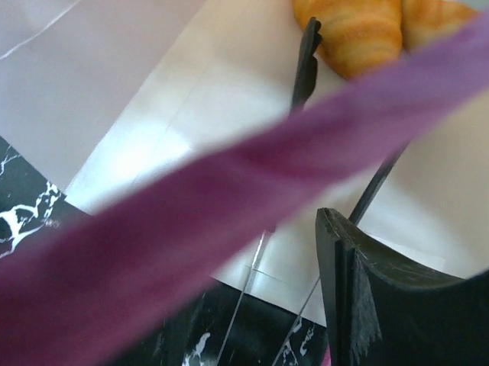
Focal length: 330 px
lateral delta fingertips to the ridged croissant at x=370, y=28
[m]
Right: 0.069 metres.
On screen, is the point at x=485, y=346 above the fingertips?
No.
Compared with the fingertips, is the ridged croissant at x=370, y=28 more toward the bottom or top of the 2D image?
Top.
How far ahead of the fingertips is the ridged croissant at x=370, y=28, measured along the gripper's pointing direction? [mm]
135 millimetres.
